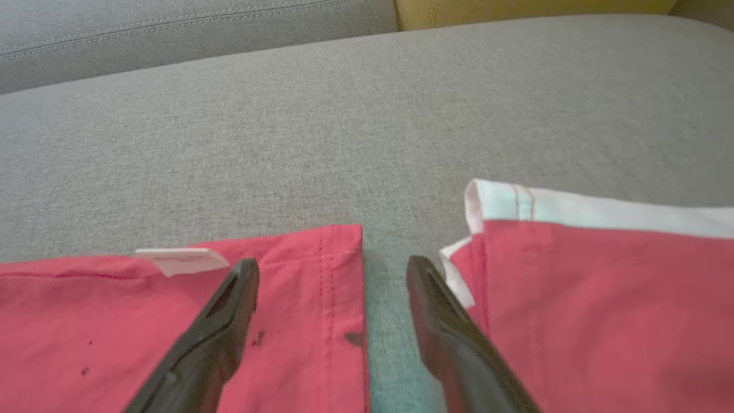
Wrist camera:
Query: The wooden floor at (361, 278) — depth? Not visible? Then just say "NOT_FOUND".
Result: NOT_FOUND
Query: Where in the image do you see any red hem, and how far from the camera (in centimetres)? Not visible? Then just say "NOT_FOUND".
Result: (295, 356), 13.2cm
